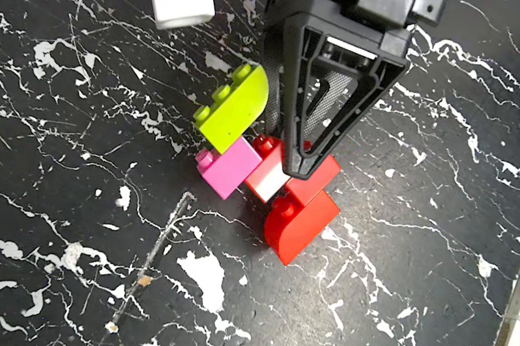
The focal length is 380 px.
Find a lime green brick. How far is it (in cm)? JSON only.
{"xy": [222, 122], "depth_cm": 21.4}
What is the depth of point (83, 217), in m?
0.24
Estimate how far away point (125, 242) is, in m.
0.25
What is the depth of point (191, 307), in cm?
25.1
